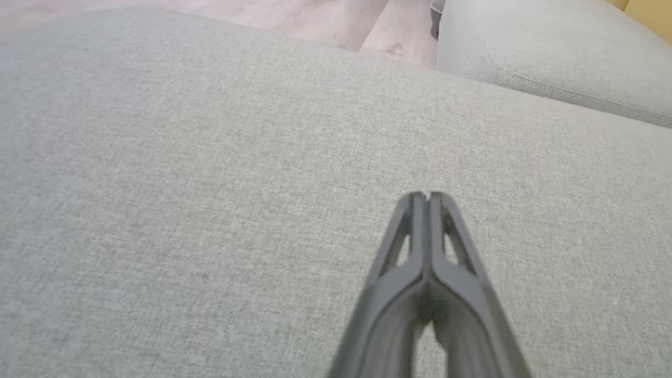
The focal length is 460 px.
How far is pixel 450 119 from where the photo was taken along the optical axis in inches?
13.28

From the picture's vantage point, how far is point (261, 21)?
1.575m

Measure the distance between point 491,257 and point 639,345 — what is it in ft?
0.256

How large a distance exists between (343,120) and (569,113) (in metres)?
0.236

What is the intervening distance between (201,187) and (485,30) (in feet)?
2.263

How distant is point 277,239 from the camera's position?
0.215 metres

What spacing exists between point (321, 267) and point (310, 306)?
0.069 feet

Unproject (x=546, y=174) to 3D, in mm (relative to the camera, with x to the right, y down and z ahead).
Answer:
(142, -10, 287)

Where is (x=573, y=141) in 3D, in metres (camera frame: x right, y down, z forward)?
(0.190, -0.038, 0.336)

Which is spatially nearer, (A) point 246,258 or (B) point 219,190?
(A) point 246,258

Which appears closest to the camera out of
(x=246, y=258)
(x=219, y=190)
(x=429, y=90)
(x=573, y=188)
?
(x=246, y=258)

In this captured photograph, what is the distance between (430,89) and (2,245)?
0.987ft

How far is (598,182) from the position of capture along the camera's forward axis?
28.8 cm

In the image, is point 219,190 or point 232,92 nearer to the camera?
point 219,190

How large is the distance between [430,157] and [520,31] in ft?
1.902

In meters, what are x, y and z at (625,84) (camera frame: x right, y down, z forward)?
(0.435, -0.158, 0.613)

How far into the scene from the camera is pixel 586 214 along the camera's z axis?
258 mm

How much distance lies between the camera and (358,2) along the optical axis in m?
2.018

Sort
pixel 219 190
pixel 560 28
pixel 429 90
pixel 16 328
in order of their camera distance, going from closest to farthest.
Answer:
1. pixel 16 328
2. pixel 219 190
3. pixel 429 90
4. pixel 560 28

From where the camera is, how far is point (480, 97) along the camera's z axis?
0.390 metres

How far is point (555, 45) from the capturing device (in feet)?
2.228

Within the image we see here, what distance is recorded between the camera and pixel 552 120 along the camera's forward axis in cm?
37.0

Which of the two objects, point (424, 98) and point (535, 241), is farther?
point (424, 98)
